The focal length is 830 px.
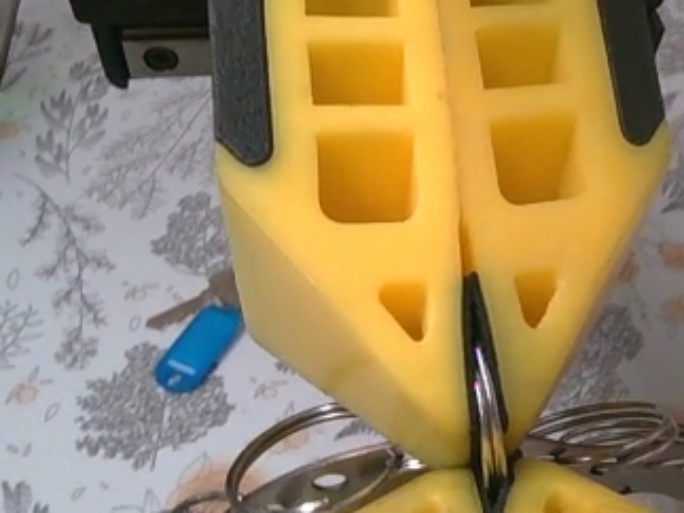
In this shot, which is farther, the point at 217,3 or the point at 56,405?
the point at 56,405

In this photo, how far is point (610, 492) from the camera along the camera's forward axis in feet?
0.262

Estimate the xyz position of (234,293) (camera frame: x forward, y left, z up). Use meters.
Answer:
(0.414, 0.050, -0.017)

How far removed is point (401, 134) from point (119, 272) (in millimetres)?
351

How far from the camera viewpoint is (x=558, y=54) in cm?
9.5

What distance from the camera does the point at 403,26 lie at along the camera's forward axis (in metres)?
0.092

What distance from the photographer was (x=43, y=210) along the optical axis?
0.445 m

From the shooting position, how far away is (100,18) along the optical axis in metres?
0.137

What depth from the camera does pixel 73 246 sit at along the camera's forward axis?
43.0cm

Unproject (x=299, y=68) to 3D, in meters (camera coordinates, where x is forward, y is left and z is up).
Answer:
(0.091, 0.004, 0.020)

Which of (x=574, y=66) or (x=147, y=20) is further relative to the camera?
(x=147, y=20)

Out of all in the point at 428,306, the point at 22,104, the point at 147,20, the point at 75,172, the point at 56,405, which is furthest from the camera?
the point at 22,104

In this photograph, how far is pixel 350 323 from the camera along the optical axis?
86mm

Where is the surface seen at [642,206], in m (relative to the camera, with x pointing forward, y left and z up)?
(0.089, -0.034, 0.005)

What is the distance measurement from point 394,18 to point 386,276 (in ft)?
0.098

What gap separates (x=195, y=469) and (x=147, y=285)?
0.100m

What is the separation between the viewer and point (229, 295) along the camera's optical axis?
1.354 feet

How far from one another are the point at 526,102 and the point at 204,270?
344 mm

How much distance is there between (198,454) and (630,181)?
301 millimetres

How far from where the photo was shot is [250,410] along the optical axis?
14.74 inches

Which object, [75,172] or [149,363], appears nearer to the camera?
[149,363]

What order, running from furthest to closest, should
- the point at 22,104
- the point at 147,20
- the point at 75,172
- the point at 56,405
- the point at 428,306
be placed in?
the point at 22,104, the point at 75,172, the point at 56,405, the point at 147,20, the point at 428,306
